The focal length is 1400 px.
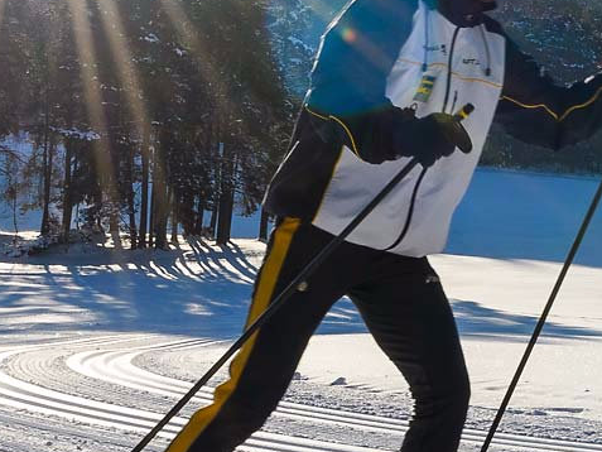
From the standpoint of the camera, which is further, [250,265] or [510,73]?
[250,265]

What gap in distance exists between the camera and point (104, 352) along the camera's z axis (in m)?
12.4

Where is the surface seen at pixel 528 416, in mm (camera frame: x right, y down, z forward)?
(1259, 1055, 7646)

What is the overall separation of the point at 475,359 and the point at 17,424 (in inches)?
222

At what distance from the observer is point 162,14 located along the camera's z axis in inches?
1435

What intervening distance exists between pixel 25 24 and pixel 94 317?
64.5 feet

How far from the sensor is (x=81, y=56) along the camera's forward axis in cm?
3517

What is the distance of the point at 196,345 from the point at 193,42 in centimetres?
2343

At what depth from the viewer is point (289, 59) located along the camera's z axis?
62.2 meters

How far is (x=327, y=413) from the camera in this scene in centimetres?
760

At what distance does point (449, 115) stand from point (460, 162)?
26 centimetres

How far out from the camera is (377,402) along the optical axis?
26.9ft

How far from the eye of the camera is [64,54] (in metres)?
35.5

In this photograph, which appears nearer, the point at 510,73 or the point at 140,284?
the point at 510,73

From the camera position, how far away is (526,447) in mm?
6402

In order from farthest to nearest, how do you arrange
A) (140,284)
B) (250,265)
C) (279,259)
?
1. (250,265)
2. (140,284)
3. (279,259)

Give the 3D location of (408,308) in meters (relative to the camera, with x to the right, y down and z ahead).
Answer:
(0.27, 0.21, 3.53)

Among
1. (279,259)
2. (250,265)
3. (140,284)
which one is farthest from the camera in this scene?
(250,265)

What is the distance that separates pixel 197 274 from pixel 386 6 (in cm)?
2918

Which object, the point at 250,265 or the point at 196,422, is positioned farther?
the point at 250,265

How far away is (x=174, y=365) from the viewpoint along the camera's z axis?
1106 centimetres

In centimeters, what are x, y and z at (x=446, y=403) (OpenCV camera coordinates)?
(37, 45, 353)

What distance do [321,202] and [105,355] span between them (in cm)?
886
